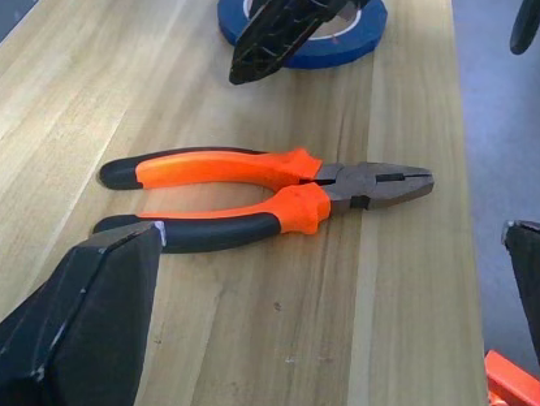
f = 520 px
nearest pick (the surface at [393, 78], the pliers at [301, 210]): The pliers at [301, 210].
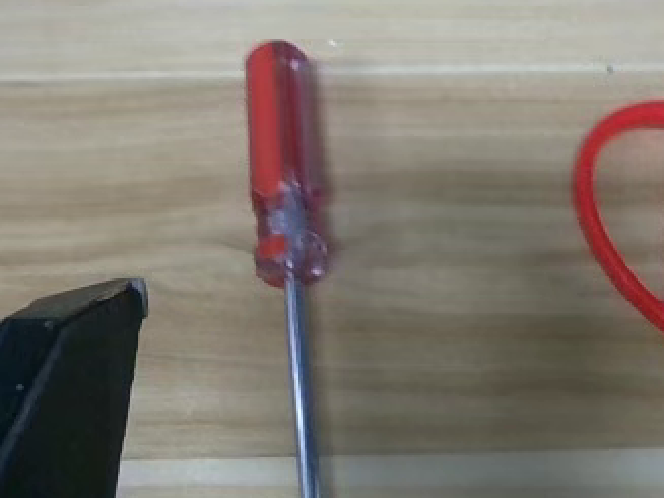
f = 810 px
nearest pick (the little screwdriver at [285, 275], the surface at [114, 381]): The surface at [114, 381].
